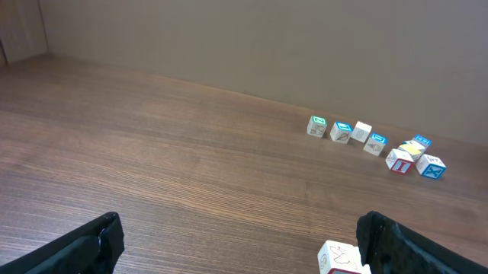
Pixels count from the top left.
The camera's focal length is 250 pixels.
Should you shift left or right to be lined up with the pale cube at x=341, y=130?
Right.
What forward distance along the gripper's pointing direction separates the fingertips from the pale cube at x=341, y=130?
0.374 m.
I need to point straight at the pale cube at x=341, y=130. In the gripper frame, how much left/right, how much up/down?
Right by 0.188 m, down by 0.129 m.
